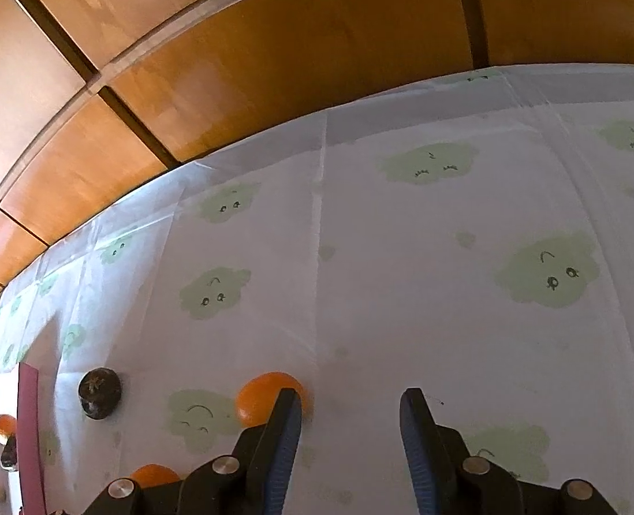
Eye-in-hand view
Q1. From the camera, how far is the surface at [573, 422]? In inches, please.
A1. ~4.9 inches

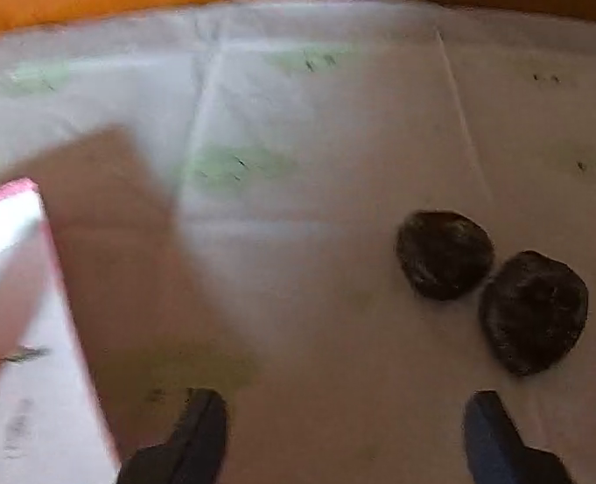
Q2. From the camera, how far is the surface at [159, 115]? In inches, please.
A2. ~12.7 inches

